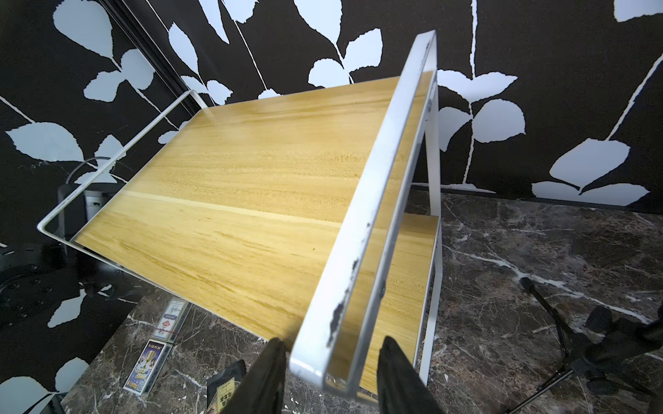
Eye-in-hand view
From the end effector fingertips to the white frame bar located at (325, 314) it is 0.033 metres.
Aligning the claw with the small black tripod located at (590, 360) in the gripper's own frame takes 0.269 metres to the right and 0.145 metres down.
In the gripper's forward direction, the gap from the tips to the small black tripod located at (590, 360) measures 0.090 metres.
